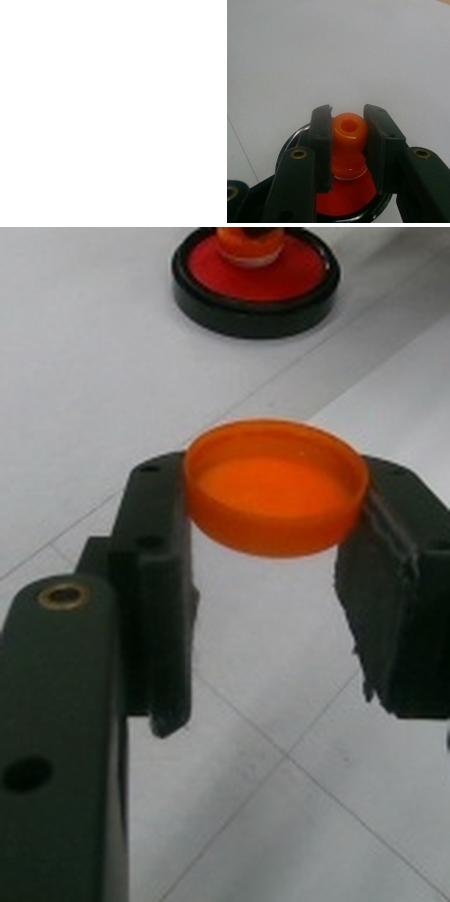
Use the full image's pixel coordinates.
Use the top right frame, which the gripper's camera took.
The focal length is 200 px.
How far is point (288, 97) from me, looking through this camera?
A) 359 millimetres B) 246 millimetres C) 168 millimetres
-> C
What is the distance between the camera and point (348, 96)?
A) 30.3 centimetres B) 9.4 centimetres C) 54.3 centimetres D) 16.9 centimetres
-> D
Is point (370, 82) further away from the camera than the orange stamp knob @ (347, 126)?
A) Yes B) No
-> A
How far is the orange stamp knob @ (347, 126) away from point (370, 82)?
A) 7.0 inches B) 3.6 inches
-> B
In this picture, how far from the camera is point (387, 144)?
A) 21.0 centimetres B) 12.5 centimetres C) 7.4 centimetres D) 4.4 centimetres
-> C
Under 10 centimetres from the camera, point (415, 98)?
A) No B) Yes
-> A
